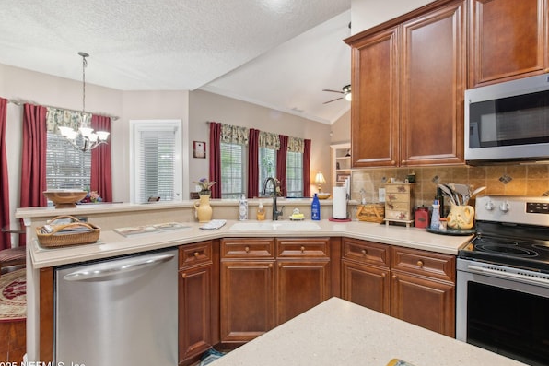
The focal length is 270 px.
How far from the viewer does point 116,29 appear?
2.84m

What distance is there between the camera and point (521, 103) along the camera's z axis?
149 centimetres

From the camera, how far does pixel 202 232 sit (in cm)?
191

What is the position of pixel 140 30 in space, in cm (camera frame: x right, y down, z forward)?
(-139, -157, 286)

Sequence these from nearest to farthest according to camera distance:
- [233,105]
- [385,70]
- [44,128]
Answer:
[385,70] < [44,128] < [233,105]

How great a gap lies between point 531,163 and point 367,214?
3.59 ft

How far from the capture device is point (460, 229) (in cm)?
178

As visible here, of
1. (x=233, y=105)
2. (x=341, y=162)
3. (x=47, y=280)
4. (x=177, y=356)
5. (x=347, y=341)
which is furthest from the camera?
(x=341, y=162)

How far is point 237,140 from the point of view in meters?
5.26

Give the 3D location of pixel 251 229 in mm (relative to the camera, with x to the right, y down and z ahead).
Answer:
(-177, 350, 2054)

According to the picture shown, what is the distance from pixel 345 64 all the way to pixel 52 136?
491 cm

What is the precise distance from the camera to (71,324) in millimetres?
1326

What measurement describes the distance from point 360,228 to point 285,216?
766mm

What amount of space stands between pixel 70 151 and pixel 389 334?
5012 millimetres

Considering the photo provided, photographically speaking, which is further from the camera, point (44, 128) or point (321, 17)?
point (44, 128)

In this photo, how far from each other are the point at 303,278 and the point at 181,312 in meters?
0.84

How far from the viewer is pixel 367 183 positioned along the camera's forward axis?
97.2 inches

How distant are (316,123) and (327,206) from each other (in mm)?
5014

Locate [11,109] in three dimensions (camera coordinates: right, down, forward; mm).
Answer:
(-3525, -987, 3705)

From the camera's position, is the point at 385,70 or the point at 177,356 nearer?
the point at 177,356

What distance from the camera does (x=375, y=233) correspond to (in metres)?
1.82

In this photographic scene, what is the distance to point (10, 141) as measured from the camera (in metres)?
3.70
